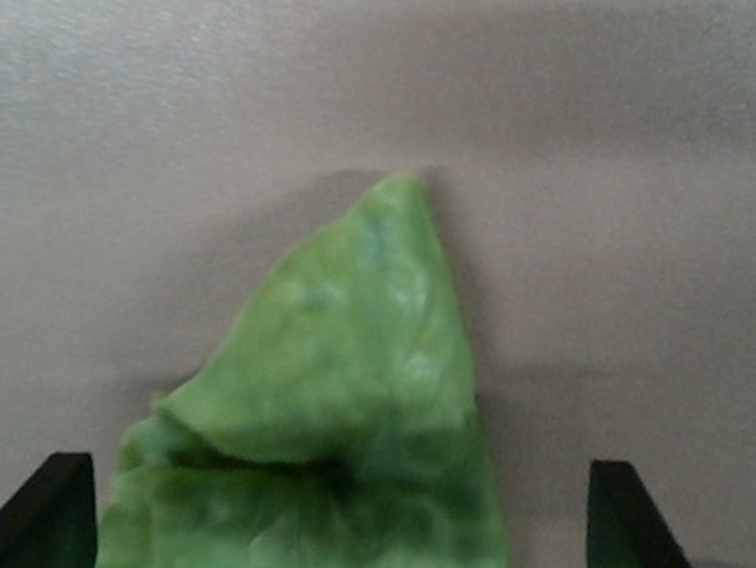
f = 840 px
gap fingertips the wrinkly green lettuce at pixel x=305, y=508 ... 9 mm
